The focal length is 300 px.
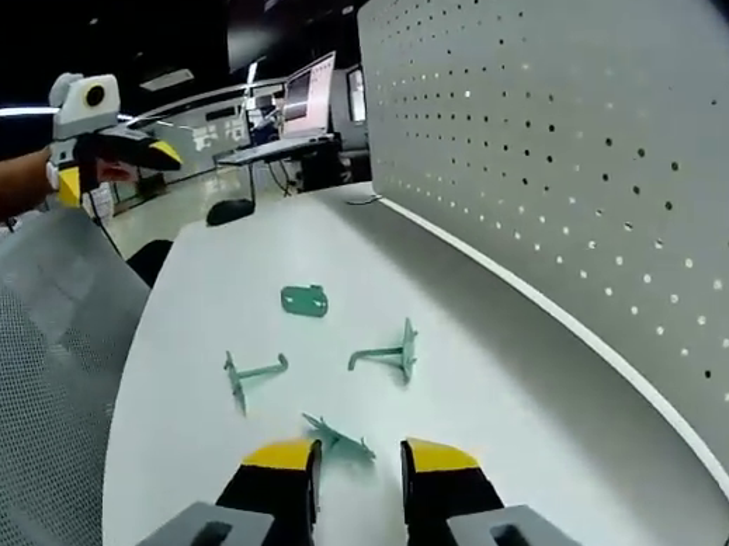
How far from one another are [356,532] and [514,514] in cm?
8.6

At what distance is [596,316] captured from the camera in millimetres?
177

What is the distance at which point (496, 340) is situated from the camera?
0.666 ft

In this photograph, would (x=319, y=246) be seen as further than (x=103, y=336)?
Yes

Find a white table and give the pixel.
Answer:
(478,421)

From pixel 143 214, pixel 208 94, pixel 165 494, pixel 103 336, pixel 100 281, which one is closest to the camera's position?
pixel 165 494

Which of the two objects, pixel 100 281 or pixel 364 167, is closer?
pixel 100 281

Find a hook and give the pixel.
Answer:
(247, 374)

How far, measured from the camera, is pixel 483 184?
272 millimetres

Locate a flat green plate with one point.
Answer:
(302,299)

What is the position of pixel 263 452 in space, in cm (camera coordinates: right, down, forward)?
(-3.5, 6.1, 8.4)

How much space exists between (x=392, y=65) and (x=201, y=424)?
0.464 meters

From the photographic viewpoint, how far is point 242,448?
13.7 cm

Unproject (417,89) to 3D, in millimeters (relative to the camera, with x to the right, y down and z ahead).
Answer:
(68, -234, 319)

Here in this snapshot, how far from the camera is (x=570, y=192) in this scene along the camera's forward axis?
0.179 meters

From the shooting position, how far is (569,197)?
0.182 m

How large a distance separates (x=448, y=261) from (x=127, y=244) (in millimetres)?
4213

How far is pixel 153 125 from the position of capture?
4.508 m

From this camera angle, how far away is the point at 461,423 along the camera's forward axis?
14.6 cm

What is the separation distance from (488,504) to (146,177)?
21.790ft
